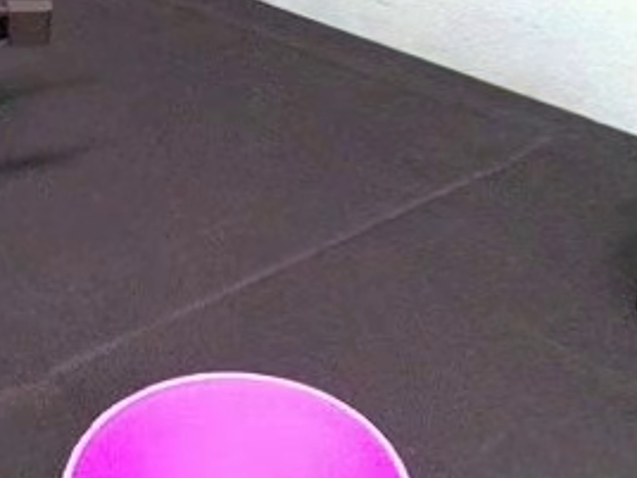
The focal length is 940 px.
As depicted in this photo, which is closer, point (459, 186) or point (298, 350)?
point (298, 350)

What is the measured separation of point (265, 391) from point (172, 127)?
345 mm

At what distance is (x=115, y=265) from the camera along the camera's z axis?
376 millimetres

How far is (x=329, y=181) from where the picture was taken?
1.473ft

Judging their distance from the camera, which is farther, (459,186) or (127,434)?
(459,186)

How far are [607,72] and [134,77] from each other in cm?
43.8

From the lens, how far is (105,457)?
15.8 cm

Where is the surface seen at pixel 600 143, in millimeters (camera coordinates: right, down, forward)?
(139, -48, 497)

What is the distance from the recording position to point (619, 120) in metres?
0.83

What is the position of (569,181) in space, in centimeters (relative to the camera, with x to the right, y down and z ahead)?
(11.5, -2.7, 46.0)

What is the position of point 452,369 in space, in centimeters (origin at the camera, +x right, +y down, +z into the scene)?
(4.5, 4.5, 33.3)

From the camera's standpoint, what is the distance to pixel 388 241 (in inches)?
15.98

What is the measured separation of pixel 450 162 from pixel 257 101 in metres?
0.12

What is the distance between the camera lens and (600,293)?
0.38 meters

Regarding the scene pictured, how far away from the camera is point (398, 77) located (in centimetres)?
56.7

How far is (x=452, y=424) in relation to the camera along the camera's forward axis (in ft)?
1.01

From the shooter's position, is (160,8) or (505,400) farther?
(160,8)

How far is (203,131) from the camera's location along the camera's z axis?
490mm

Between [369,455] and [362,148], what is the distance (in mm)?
329

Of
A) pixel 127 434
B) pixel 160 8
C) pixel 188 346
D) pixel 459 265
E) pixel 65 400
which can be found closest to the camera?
pixel 127 434

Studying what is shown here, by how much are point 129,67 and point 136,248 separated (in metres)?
0.21

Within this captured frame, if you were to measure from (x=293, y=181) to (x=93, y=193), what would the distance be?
9.4 cm

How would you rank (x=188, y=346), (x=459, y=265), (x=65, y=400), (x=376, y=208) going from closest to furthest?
(x=65, y=400), (x=188, y=346), (x=459, y=265), (x=376, y=208)
